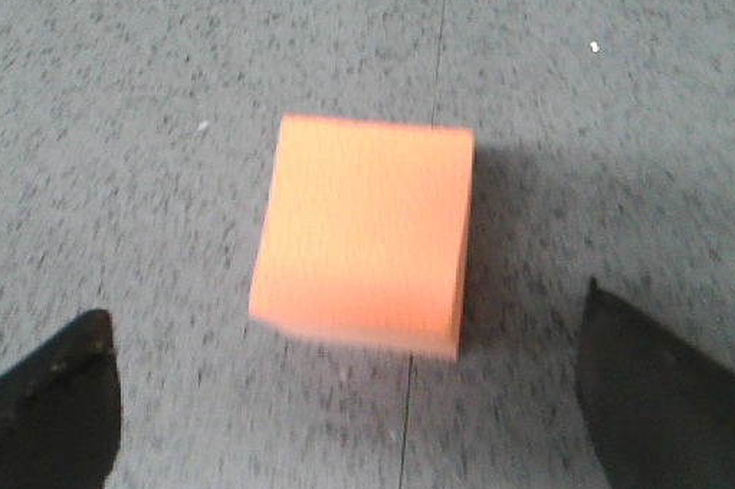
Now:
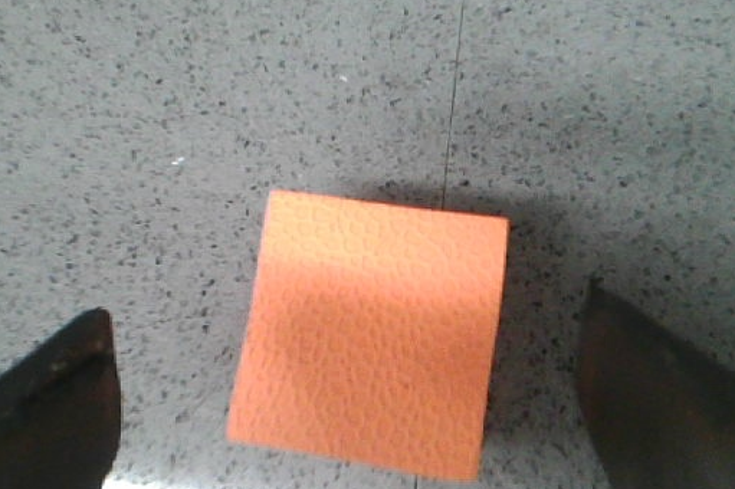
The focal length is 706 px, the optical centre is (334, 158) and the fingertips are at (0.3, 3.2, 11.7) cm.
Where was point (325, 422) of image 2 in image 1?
[328, 291]
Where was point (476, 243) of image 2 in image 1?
[448, 151]
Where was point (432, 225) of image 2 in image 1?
[413, 140]
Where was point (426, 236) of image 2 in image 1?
[408, 149]
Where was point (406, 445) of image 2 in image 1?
[393, 311]
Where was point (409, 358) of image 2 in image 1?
[394, 241]
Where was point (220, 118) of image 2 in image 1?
[240, 88]
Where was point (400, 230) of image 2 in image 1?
[387, 145]
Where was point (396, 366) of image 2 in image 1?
[384, 248]
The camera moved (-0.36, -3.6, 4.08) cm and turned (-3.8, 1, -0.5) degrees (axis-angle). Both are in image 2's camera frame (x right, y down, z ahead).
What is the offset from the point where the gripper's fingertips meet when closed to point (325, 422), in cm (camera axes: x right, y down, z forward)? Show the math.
In image 1: (328, 291)
Lens distortion: small
With the camera's turn undone = (328, 291) rotated by (3.8, -1, 0.5) degrees = (315, 243)
Parallax in y = 243 − 422 = -179 px
Pixels from centre = 243 − 158 = 85 px
Depth = (focal length × move down − pixels from centre × move ahead) ÷ parallax = (706 × (-3.6) − 85 × 4.08) ÷ (-179) = (-2541.6 − 346.8) ÷ (-179) = -2888.4 ÷ (-179) = 16.1 cm
Right of the camera = (x − centre x) × depth ÷ focal length = (325 − 334) × 16.1 ÷ 706 = -0.2 cm
Down from the camera = (y − centre y) × depth ÷ focal length = (422 − 158) × 16.1 ÷ 706 = 6.0 cm
Offset = (right, down, depth) − fingertips = (-0.2, 6.0, 16.1) − (0.3, 3.2, 11.7) = (-0.5, 2.8, 4.4) cm
Between the fingers? no
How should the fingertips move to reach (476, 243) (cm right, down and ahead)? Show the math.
In image 1: (448, 151)
Lens distortion: small
With the camera's turn undone = (448, 151) rotated by (3.8, -1, 0.5) degrees = (436, 105)
Parallax in y = 105 − 243 = -138 px
Pixels from centre = 105 − 158 = -53 px
Depth = (focal length × move down − pixels from centre × move ahead) ÷ parallax = (706 × (-3.6) − (-53) × 4.08) ÷ (-138) = (-2541.6 − (-216.24)) ÷ (-138) = -2325.36 ÷ (-138) = 16.9 cm
Right of the camera = (x − centre x) × depth ÷ focal length = (476 − 334) × 16.9 ÷ 706 = 3.4 cm
Down from the camera = (y − centre y) × depth ÷ focal length = (243 − 158) × 16.9 ÷ 706 = 2.0 cm
Offset = (right, down, depth) − fingertips = (3.4, 2.0, 16.9) − (0.3, 3.2, 11.7) = (3.1, -1.2, 5.2) cm
Between the fingers? no
